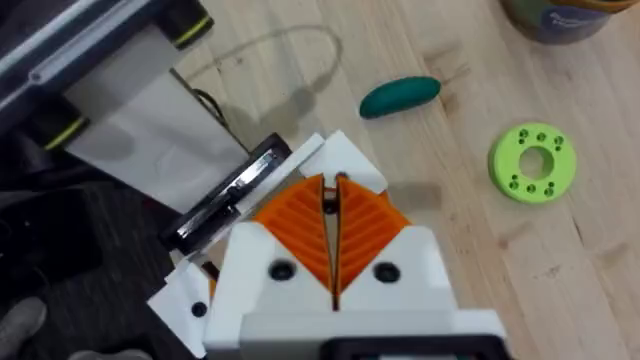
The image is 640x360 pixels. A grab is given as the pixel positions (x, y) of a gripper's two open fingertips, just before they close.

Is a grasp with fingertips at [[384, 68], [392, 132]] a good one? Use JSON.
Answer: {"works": true}

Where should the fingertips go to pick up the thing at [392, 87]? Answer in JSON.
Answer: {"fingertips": [[390, 75], [402, 121]]}

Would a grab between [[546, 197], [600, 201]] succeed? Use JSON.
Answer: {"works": false, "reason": "finger_hits_object"}

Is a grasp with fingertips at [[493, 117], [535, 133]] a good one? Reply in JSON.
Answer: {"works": false, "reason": "finger_hits_object"}

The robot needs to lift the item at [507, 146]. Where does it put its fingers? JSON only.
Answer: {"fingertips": [[506, 203], [509, 123]]}

